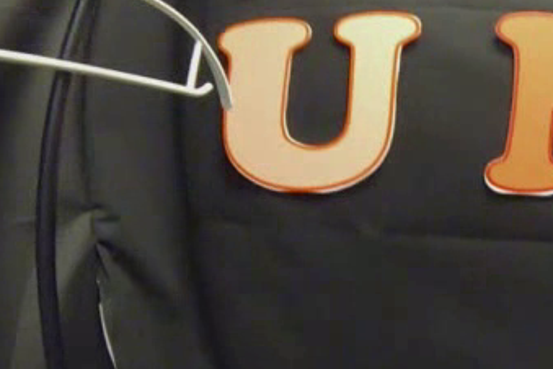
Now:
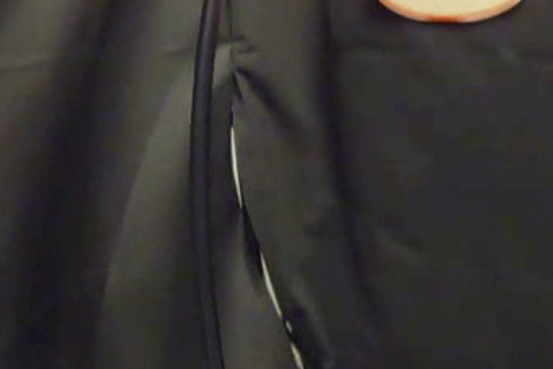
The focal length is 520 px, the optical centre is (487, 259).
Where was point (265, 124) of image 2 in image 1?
[132, 297]
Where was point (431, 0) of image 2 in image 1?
[288, 170]
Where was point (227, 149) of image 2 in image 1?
[98, 325]
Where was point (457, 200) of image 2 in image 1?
out of view
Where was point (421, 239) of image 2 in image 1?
out of view
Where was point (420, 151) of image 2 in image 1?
[288, 321]
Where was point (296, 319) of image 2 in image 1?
out of view
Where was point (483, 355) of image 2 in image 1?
out of view
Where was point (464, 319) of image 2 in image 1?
out of view
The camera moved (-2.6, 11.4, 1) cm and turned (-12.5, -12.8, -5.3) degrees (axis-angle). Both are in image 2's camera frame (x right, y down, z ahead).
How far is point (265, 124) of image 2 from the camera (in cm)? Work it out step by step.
Match in image 1: (132, 297)
Lens distortion: too large to triangulate
Estimated depth ≈ 83.8 cm
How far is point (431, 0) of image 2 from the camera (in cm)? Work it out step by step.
Match in image 1: (288, 170)
Lens distortion: too large to triangulate
Estimated depth ≈ 73.2 cm
